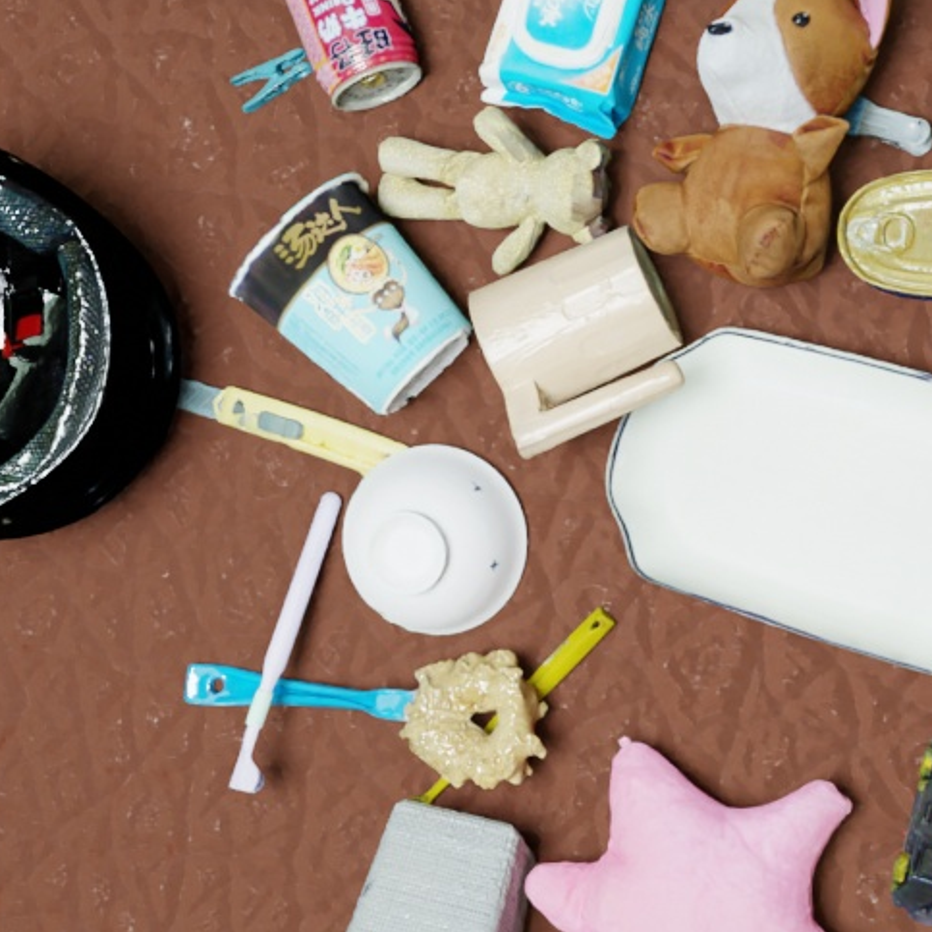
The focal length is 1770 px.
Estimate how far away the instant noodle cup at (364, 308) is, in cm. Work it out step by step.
Opposite edges: (280, 217), (439, 374)
Actual size across the view ≈ 13.7 cm
Apparent size = sqrt((439 - 280)^2 + (374 - 217)^2) = 223 px
Distance = focal length * actual size / apparent size = 1770 * 13.7 / 223 = 108.7 cm
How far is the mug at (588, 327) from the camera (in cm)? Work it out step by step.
Opposite edges: (493, 379), (670, 304)
Actual size across the view ≈ 11.3 cm
Apparent size = sqrt((670 - 493)^2 + (379 - 304)^2) = 192 px
Distance = focal length * actual size / apparent size = 1770 * 11.3 / 192 = 104.2 cm
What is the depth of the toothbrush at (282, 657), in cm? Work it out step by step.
Opposite edges: (327, 491), (242, 792)
Actual size across the view ≈ 19.3 cm
Apparent size = sqrt((327 - 242)^2 + (792 - 491)^2) = 313 px
Distance = focal length * actual size / apparent size = 1770 * 19.3 / 313 = 109.1 cm
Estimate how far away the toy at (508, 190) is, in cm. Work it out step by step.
Opposite edges: (378, 153), (605, 224)
Actual size across the view ≈ 14.6 cm
Apparent size = sqrt((605 - 378)^2 + (224 - 153)^2) = 238 px
Distance = focal length * actual size / apparent size = 1770 * 14.6 / 238 = 108.6 cm
